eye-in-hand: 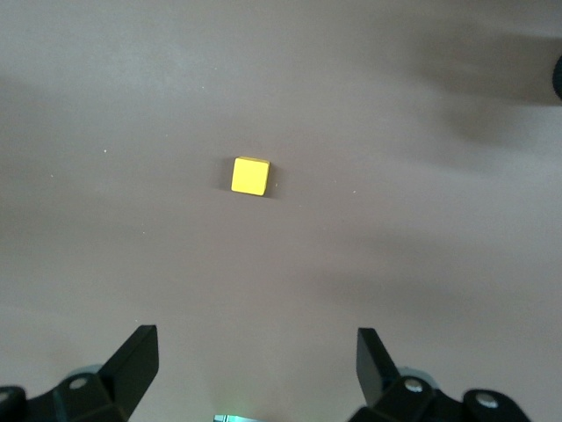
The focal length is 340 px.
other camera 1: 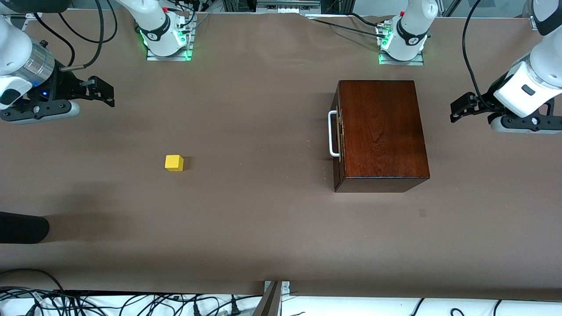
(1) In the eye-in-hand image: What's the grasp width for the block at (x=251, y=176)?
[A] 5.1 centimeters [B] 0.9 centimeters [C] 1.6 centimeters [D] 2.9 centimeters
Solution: [A] 5.1 centimeters
